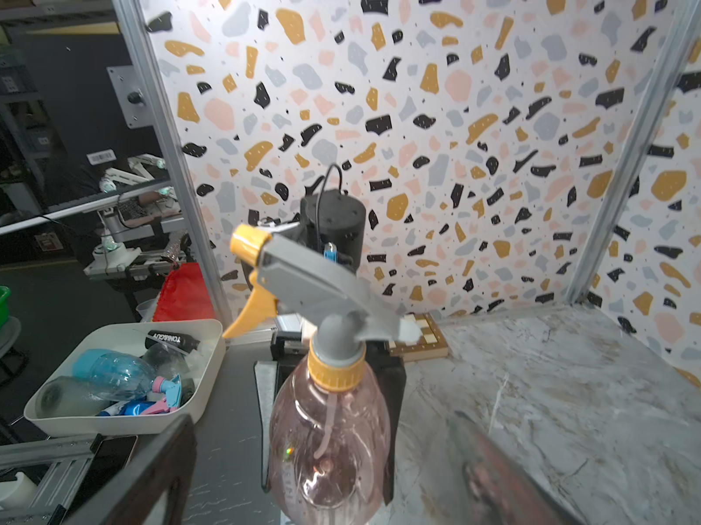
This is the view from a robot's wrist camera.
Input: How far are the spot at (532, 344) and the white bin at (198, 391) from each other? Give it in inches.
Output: 30.7 inches
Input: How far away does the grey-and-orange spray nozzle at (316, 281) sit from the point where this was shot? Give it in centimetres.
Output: 12.3 centimetres
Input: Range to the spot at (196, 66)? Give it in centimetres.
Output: 52.7 centimetres
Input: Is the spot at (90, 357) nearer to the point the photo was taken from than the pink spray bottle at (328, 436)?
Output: No
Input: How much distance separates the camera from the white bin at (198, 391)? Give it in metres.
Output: 0.574 metres
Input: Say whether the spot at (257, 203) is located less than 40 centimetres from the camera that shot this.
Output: No
